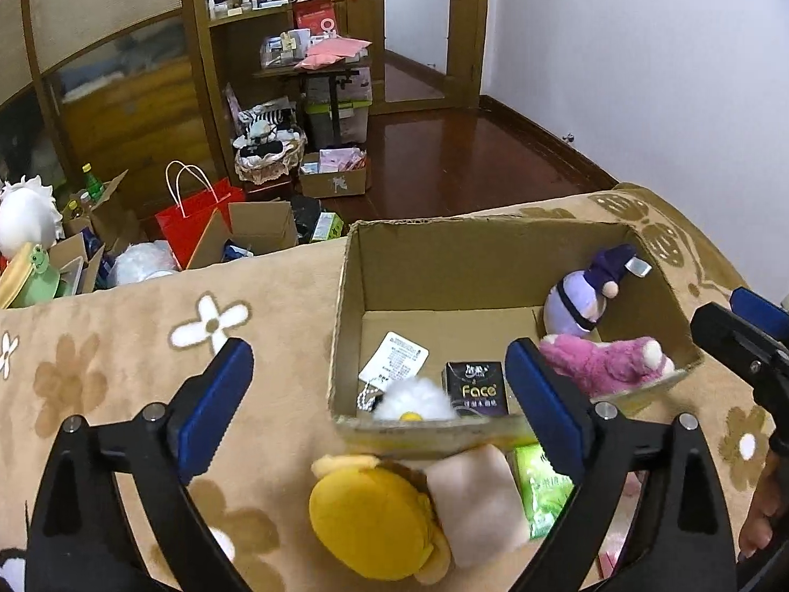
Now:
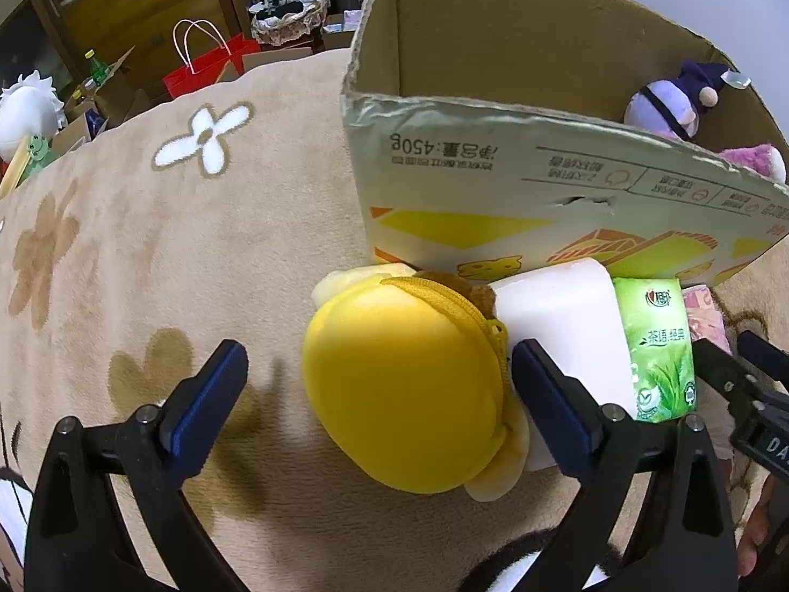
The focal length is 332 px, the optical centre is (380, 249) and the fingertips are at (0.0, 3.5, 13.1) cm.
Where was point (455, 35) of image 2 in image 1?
[404, 272]
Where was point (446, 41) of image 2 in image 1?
[398, 277]
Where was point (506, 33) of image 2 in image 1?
[445, 265]
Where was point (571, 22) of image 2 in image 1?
[497, 249]
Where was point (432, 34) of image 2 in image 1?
[386, 274]
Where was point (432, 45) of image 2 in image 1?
[386, 281]
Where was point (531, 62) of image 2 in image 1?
[466, 281]
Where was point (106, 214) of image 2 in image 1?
[133, 379]
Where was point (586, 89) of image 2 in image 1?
[513, 289]
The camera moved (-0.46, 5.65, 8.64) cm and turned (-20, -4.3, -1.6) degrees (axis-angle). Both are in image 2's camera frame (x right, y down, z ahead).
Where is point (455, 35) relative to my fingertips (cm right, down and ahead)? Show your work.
Match in image 1: (404, 272)
Lens distortion: too large to triangulate
Depth ≈ 16.7 cm
Right of the camera ≈ 4.6 cm
Down from the camera ≈ -13.0 cm
Offset = (right, down, depth) − fingertips = (4.6, -13.0, 16.7) − (0.0, 3.5, 13.1) = (4.6, -16.5, 3.6) cm
Between the fingers? no
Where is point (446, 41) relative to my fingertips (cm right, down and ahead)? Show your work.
Match in image 1: (398, 277)
Lens distortion: too large to triangulate
Depth ≈ 17.2 cm
Right of the camera ≈ 4.1 cm
Down from the camera ≈ -12.8 cm
Offset = (right, down, depth) − fingertips = (4.1, -12.8, 17.2) − (0.0, 3.5, 13.1) = (4.1, -16.3, 4.1) cm
Between the fingers? no
